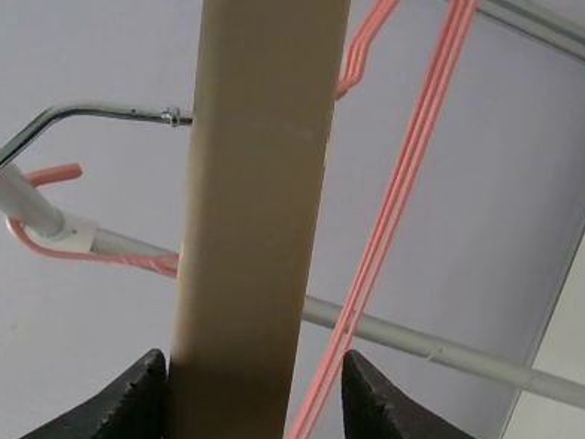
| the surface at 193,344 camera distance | 4.7 inches |
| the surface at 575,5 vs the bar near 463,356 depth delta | 8.0 inches |
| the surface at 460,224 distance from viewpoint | 31.4 inches |
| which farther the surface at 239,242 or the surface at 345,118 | the surface at 345,118 |
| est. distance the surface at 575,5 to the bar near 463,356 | 18.2 inches |
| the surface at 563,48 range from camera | 31.0 inches |
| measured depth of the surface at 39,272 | 26.9 inches |
